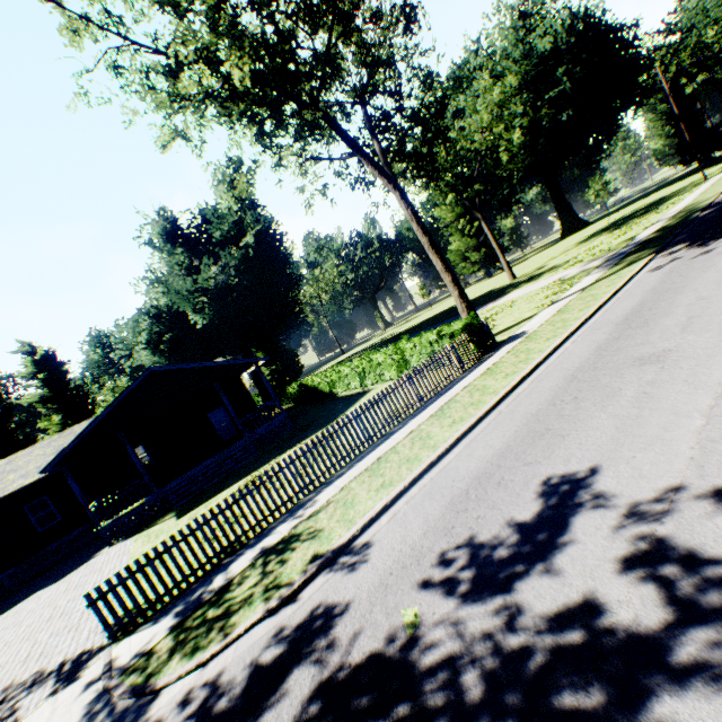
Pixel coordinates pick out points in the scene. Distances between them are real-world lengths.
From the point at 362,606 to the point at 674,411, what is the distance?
554cm

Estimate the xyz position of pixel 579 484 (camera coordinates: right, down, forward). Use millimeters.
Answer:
(3113, 1762, 5148)

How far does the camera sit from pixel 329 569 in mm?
6324

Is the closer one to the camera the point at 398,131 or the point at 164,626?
the point at 164,626

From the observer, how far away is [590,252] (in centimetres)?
2923

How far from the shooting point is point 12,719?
22.7 ft

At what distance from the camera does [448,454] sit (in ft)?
26.9

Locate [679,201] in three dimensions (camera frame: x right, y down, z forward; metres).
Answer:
(27.37, -13.71, 31.00)

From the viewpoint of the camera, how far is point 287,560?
7121mm

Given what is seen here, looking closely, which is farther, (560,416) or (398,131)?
(398,131)

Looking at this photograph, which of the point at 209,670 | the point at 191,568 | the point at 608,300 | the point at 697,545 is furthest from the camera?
the point at 608,300

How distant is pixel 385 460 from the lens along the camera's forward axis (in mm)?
9375

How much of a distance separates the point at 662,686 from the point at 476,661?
1510 mm

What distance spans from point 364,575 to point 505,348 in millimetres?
10684

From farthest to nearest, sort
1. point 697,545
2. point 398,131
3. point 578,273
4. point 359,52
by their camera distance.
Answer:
point 578,273
point 359,52
point 398,131
point 697,545

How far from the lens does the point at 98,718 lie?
18.3ft

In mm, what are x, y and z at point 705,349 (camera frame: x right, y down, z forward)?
(6515, -224, 6824)

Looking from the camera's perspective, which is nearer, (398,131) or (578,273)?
(398,131)

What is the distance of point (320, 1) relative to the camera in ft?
36.4

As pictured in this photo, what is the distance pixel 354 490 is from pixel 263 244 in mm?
29504

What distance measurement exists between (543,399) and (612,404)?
1.71m

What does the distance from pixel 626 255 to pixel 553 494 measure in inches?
772

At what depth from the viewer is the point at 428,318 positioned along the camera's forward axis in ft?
169
